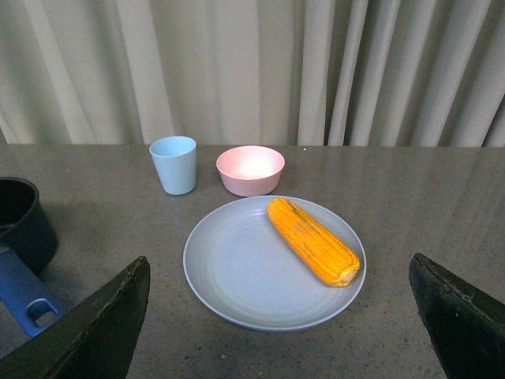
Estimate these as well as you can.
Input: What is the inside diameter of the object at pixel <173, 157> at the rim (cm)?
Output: 6.9 centimeters
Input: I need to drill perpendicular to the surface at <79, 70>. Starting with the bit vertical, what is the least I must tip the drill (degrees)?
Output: 85°
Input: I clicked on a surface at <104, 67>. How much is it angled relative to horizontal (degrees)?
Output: 86°
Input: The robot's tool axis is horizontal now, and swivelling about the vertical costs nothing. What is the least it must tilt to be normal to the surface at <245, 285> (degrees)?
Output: 89°
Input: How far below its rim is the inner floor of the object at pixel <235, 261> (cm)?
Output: 2.4 centimeters
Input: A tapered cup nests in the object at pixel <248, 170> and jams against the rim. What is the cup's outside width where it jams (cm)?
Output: 10.8 centimeters
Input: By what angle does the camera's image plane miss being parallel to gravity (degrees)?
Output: 33°
